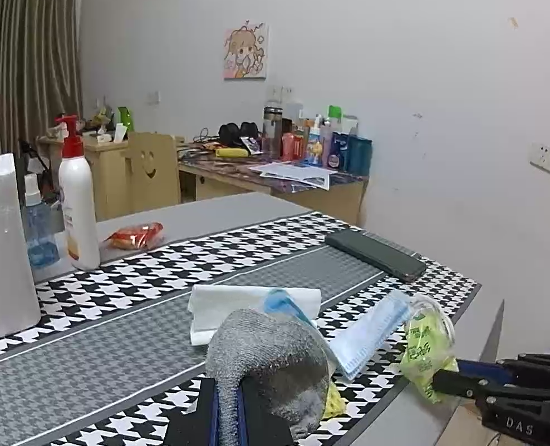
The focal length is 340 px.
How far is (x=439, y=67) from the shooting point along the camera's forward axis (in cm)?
105.7

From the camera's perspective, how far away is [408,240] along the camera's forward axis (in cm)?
126.6

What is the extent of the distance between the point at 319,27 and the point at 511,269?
120.3 centimetres

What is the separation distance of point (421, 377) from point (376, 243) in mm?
336

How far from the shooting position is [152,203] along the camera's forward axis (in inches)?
52.24

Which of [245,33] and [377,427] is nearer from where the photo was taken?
[377,427]

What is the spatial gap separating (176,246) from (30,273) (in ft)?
0.79

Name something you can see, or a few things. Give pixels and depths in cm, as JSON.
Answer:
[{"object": "sock", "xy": [268, 363], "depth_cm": 12.1}]

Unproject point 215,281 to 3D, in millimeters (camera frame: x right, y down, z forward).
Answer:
(-71, 70, 401)

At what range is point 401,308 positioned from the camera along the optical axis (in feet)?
0.90

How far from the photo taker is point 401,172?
4.082 ft

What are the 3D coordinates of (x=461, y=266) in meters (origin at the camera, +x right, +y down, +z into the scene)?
(0.694, 0.123, 1.131)

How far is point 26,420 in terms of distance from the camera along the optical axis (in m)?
0.17

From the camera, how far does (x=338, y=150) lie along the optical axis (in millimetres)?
1330

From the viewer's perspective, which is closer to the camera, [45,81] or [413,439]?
[413,439]

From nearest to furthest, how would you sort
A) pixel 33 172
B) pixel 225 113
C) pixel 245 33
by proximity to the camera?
pixel 245 33 → pixel 225 113 → pixel 33 172

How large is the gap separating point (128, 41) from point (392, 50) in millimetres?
2149

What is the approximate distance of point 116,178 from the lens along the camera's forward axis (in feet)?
5.86
